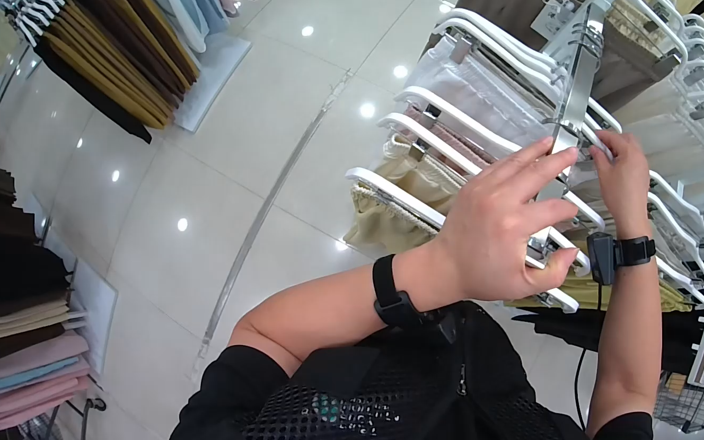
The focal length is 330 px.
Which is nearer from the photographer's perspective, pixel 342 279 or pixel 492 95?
pixel 342 279

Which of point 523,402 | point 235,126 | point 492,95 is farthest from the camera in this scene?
point 235,126

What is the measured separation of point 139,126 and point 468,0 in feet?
4.685

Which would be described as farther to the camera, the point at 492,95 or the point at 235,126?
the point at 235,126

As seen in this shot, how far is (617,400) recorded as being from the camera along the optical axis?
0.260 m

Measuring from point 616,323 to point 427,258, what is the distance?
0.287 meters

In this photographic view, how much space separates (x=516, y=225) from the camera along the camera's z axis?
0.731 ft

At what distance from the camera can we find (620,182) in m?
0.315

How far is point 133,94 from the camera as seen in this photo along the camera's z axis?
1072 millimetres

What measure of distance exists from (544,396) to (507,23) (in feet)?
6.099

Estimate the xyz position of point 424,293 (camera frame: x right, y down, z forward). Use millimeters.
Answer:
(64, 65, 280)

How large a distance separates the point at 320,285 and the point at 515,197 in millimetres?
210

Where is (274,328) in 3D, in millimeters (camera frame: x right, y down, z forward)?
(-87, 114, 332)

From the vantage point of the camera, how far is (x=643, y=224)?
0.294 meters

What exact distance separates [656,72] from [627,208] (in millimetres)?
270

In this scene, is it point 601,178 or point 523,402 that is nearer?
point 523,402

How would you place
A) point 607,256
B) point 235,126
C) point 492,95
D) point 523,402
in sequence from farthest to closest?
point 235,126, point 492,95, point 607,256, point 523,402

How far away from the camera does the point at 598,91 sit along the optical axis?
42.1 centimetres

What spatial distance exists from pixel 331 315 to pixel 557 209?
0.228 metres

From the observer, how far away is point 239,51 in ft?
5.245

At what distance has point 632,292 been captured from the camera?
290 mm

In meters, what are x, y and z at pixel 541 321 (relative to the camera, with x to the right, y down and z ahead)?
(0.793, 0.442, 1.168)

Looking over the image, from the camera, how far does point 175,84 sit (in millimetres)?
1263
